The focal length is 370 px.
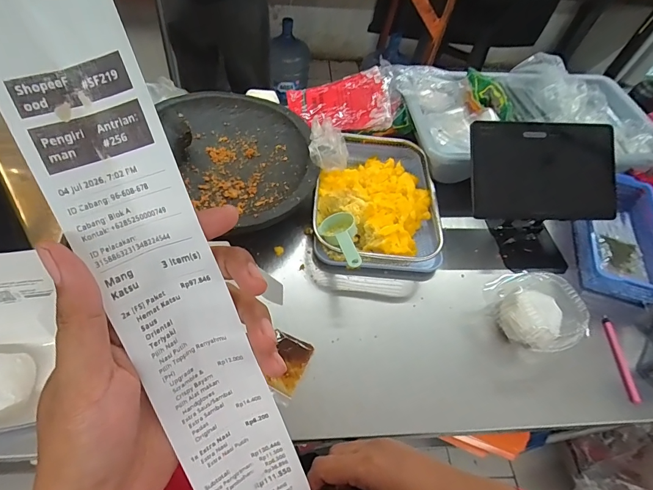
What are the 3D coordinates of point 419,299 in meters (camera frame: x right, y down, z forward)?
(0.146, 0.088, 0.622)

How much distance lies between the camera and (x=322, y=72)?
2220 millimetres

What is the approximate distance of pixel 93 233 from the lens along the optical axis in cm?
15.1

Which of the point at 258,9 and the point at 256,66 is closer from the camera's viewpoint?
the point at 258,9

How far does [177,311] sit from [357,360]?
0.41 meters

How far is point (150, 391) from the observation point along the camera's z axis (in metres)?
0.17

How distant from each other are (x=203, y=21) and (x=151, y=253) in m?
1.32

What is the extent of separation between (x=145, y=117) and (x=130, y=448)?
0.14m

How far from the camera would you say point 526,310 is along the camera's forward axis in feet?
1.84

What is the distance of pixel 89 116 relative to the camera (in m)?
0.15

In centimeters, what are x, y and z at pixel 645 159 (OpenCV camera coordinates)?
(60.7, -16.5, 79.4)

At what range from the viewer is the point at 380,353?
0.57m

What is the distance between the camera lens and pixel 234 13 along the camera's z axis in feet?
4.01

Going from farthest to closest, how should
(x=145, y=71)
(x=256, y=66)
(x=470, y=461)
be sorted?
(x=145, y=71) > (x=256, y=66) > (x=470, y=461)

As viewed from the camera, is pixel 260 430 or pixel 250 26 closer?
pixel 260 430

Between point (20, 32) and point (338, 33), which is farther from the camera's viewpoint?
point (338, 33)

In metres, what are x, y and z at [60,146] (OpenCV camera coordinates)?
(-0.109, -0.040, 0.142)

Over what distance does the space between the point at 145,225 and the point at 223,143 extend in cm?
57.0

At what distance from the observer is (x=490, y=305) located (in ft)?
2.00

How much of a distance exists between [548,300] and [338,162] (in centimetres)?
39.3

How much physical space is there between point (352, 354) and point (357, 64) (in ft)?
6.88

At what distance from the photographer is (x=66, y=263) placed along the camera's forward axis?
5.25 inches

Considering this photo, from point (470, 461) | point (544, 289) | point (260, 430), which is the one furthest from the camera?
point (470, 461)
